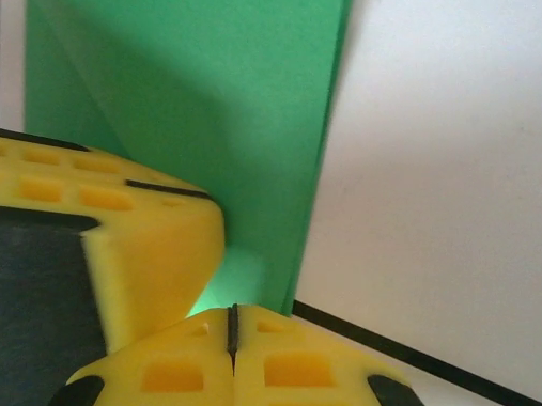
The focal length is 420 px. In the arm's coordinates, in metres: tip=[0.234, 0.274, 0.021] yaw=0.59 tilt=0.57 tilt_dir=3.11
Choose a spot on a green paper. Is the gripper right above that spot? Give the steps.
Green paper: pixel (185, 34)
Where the gripper would land: (256, 308)
Error right in the image ≈ -0.015 m
Error up in the image ≈ 0.065 m
Image right, in the arm's axes = (cos(yaw), sin(yaw)) = (cos(0.59), sin(0.59)) = (0.831, 0.556)
Image up, in the arm's axes = (-sin(yaw), cos(yaw)) = (-0.556, 0.831)
Move = error right × image right + error up × image up = -0.015 × (0.831, 0.556) + 0.065 × (-0.556, 0.831) = (-0.049, 0.046) m
New position = tip + move = (0.234, 0.274) + (-0.049, 0.046) = (0.185, 0.320) m
Distance to move = √((-0.049)² + 0.046²) = 0.067 m
Lined up (within 0.02 m)? 0.067 ≥ 0.02, so no
